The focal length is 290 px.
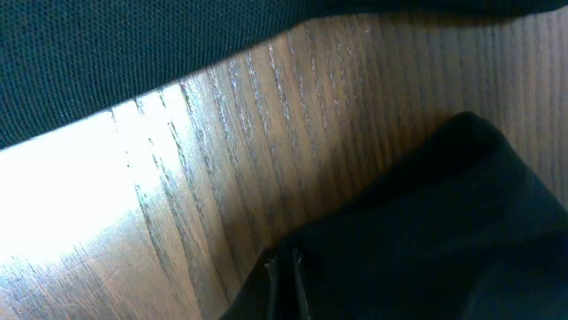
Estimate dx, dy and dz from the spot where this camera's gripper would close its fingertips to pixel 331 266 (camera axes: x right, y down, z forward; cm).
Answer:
(1.6, 0.2, 0.2)

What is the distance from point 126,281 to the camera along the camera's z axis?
0.09 meters

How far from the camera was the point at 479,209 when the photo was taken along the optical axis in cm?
10.0

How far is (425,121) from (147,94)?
0.08 meters

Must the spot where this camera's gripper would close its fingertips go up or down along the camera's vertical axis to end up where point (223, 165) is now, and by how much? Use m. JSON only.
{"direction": "up", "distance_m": 0.032}

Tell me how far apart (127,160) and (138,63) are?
0.092 ft

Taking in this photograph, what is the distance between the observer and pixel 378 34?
0.08 meters

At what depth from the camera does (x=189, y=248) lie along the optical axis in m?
0.09

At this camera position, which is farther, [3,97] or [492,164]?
[492,164]

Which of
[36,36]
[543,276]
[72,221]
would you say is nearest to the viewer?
[36,36]

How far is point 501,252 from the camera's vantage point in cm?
10.6

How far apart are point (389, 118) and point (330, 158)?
2.2cm

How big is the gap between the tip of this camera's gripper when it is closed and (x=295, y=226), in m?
0.01

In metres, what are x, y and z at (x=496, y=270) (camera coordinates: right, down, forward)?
(0.079, 0.042, 0.108)

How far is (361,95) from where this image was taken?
0.286 feet

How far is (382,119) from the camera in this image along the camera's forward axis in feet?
0.29

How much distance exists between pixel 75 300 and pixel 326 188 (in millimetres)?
88

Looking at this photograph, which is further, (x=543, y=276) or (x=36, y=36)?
(x=543, y=276)

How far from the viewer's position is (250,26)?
0.239ft

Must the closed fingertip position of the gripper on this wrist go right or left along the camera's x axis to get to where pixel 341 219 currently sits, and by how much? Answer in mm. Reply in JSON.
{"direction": "right", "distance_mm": 19}

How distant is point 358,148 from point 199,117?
1.94 inches

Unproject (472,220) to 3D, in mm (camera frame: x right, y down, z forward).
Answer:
(66, 21, 101)

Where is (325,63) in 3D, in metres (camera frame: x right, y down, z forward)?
(0.011, -0.028, 0.083)

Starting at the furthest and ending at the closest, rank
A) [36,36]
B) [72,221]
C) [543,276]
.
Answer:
[543,276], [72,221], [36,36]

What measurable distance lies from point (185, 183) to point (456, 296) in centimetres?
10.6

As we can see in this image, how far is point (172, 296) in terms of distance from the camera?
0.314ft

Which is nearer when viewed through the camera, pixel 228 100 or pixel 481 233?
pixel 228 100
